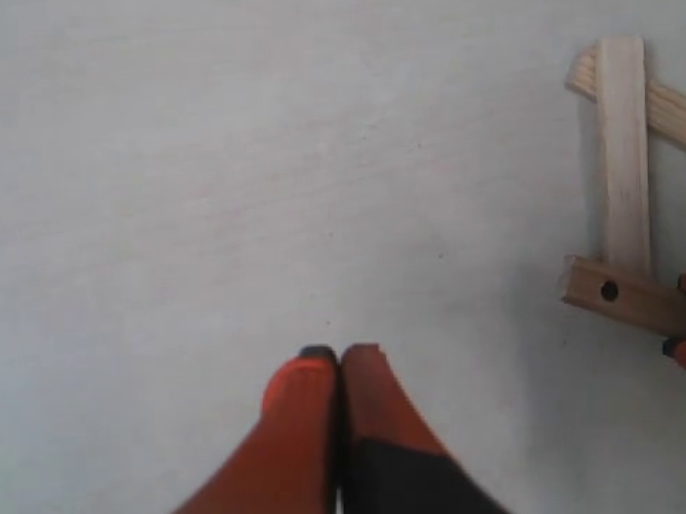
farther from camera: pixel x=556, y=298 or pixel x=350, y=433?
pixel x=556, y=298
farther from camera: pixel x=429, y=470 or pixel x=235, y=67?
pixel x=235, y=67
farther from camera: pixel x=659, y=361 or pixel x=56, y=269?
pixel x=659, y=361
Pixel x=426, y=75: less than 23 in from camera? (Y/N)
Y
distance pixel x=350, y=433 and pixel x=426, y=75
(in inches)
8.3 in
